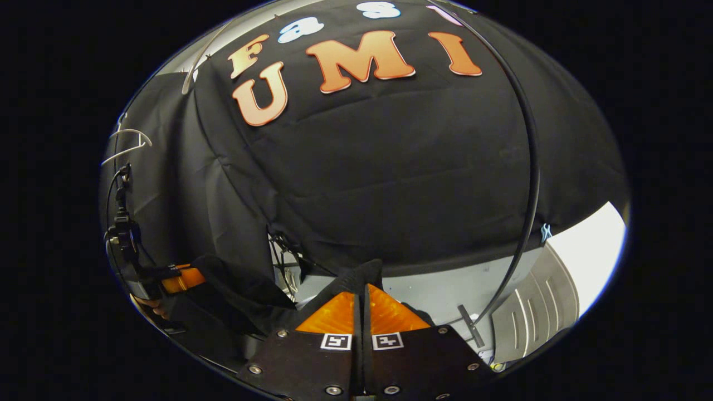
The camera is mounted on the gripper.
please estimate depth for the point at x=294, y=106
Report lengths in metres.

about 0.609 m

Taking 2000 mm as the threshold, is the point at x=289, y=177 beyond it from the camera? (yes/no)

no

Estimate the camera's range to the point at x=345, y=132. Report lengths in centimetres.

about 66.0 cm

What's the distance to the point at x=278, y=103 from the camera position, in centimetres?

about 59.4 cm

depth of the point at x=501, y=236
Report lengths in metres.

about 0.854 m

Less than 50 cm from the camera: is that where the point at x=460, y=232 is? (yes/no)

no

